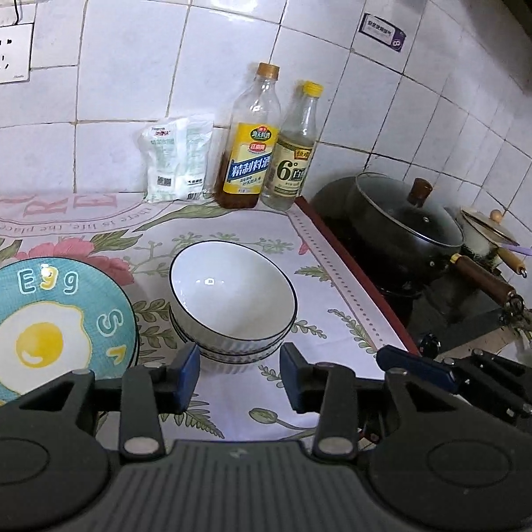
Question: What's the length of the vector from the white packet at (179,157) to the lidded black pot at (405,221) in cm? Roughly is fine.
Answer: 38 cm

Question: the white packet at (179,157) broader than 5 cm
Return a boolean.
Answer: True

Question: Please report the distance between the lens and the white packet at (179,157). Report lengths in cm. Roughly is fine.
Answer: 50 cm

